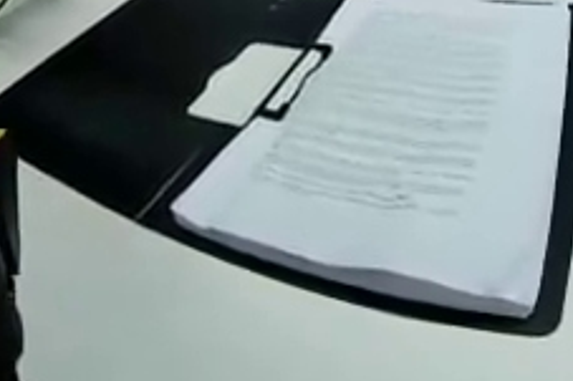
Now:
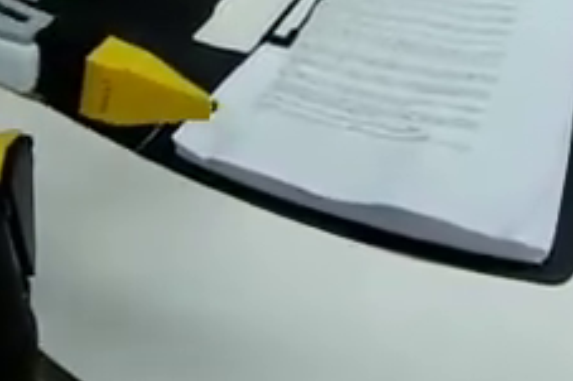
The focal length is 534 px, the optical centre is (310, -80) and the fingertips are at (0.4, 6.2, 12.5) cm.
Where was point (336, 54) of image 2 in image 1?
[327, 127]
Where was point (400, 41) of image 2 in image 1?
[387, 113]
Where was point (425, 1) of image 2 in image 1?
[411, 73]
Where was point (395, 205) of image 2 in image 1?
[385, 269]
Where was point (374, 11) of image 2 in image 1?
[363, 84]
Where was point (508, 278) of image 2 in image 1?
[495, 333]
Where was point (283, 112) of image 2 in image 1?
[277, 183]
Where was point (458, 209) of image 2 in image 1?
[446, 271]
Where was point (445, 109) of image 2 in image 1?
[432, 177]
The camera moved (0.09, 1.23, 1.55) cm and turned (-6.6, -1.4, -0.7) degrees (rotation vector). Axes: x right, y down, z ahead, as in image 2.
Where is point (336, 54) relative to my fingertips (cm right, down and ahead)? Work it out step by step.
Same point in image 1: (327, 127)
Lens distortion: small
Corrected for the turn = (327, 127) rotated by (6.6, 1.4, 0.7) degrees = (337, 59)
Shift in y = 59 - 54 = 5 px, too small to triangulate
Depth ≈ 34.2 cm
Right of the camera ≈ 1.7 cm
Down from the camera ≈ 8.8 cm
From the fingertips = (right, down, depth) - fingertips = (1.7, 8.8, 34.2) - (0.4, 6.2, 12.5) = (1.3, 2.6, 21.7) cm
If I closed now, would that point be between the fingertips? no
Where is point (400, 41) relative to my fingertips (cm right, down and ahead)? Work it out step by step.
Same point in image 1: (387, 113)
Lens distortion: small
Corrected for the turn = (387, 113) rotated by (6.6, 1.4, 0.7) degrees = (396, 47)
Shift in y = 47 - 41 = 6 px, too small to triangulate
Depth ≈ 34.4 cm
Right of the camera ≈ 5.9 cm
Down from the camera ≈ 8.0 cm
From the fingertips = (right, down, depth) - fingertips = (5.9, 8.0, 34.4) - (0.4, 6.2, 12.5) = (5.5, 1.8, 21.9) cm
If I closed now, would that point be between the fingertips? no
